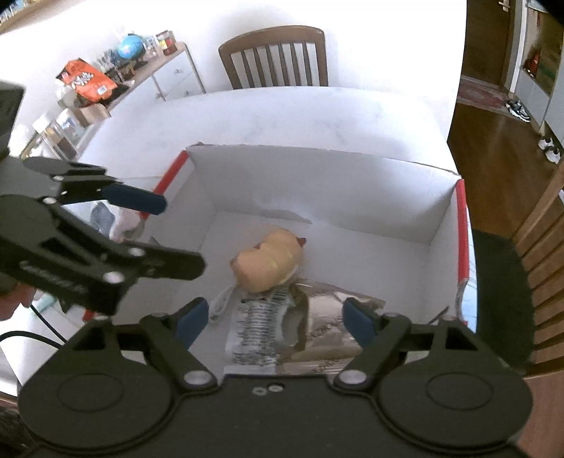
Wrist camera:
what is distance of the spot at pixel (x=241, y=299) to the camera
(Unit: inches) 10.6
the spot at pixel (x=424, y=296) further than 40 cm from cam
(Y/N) N
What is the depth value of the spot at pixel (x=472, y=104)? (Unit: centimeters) 154.0
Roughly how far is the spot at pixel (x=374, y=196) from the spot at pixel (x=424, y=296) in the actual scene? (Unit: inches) 4.5
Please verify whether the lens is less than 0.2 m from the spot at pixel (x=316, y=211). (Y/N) N
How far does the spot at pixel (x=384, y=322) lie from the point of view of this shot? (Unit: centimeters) 9.2
